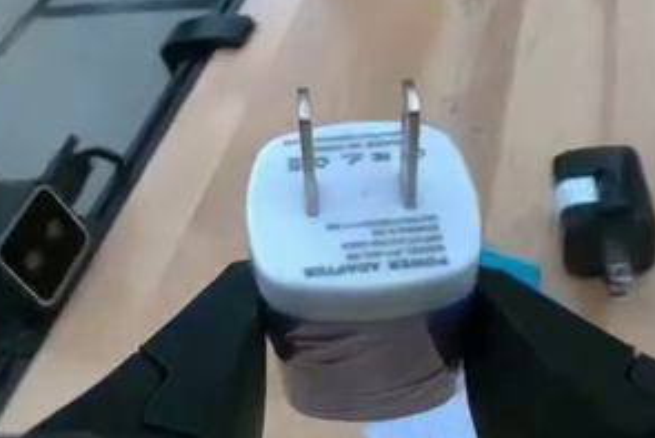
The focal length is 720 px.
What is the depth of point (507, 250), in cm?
28.4
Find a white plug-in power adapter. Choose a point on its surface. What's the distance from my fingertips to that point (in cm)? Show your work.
Where the fingertips would meet: pixel (360, 288), depth: about 10.9 cm
White plug-in power adapter: pixel (363, 198), depth: about 8.9 cm
Forward = object depth - fingertip depth = 8.9 - 10.9 = -2.0 cm
Right of the fingertips: about -0.2 cm
Down from the fingertips: about -1.4 cm
Straight-line distance = sqrt(forward^2 + right^2 + down^2) = sqrt((-2.0)^2 + (-0.2)^2 + (-1.4)^2) = 2.4 cm
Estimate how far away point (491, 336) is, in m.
0.09
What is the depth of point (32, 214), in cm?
31.3
